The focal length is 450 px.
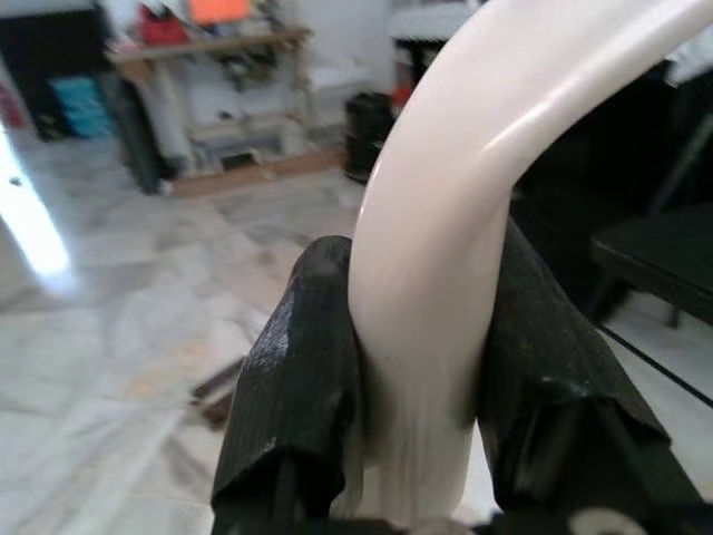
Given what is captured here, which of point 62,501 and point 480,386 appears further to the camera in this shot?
point 62,501

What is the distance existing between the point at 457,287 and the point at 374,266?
0.035 ft

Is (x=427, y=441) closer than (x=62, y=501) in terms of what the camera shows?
Yes

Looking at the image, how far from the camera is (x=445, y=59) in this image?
0.205 ft

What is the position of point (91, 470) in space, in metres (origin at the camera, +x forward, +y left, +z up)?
(0.929, 0.550, -0.447)

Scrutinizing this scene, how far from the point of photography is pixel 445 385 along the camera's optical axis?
0.07m

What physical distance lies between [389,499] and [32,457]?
1.21 meters

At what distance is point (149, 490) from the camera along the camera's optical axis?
2.888 ft

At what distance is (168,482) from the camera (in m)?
0.89

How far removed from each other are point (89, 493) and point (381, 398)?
1.08 metres

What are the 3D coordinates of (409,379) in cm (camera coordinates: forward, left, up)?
(6.4, -0.7, -1.8)

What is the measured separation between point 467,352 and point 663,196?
40.62 inches

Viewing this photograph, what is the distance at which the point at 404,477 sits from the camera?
77mm

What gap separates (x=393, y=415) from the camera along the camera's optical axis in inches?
2.71

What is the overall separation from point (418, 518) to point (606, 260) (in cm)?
89.8

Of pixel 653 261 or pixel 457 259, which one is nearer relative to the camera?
pixel 457 259

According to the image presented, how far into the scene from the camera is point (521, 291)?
65 millimetres

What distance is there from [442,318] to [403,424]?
0.02m

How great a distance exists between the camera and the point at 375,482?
0.08m

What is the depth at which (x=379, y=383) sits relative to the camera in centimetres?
6.6

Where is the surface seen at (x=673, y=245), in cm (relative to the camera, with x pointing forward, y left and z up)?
(82.3, -57.5, 1.6)
